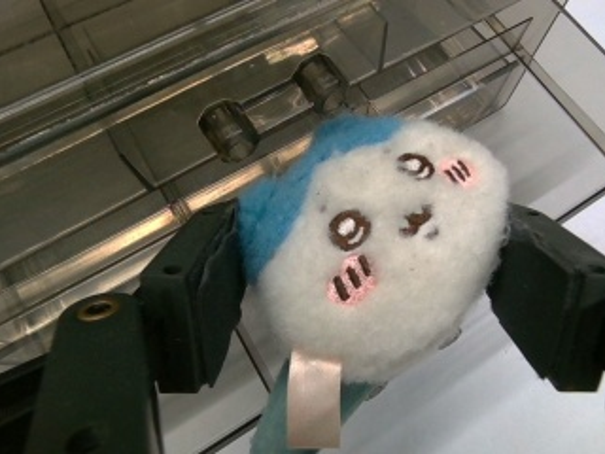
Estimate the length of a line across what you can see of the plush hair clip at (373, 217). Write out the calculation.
Physical size ≈ 5.3 cm
Edge pixels: (367, 118), (384, 383)
Size in pixels = √((384 − 367)² + (383 − 118)²) = 266 px
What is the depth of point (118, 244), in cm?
17.0
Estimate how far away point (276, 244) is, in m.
0.08
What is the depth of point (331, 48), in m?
0.10
